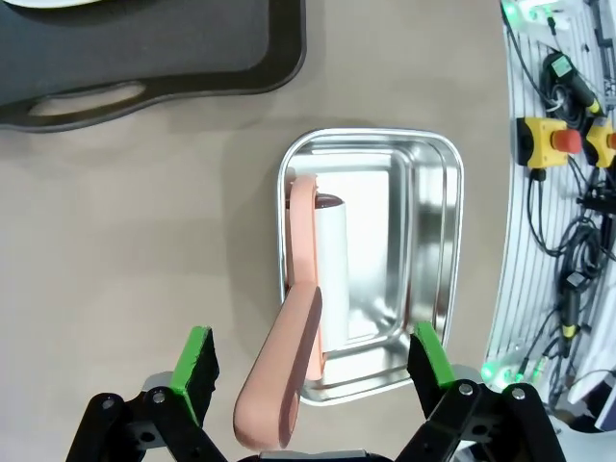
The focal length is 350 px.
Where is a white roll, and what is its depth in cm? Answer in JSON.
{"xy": [330, 214], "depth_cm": 20.8}
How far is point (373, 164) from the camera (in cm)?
25.8
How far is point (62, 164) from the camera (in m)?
0.194
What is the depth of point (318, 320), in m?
0.179
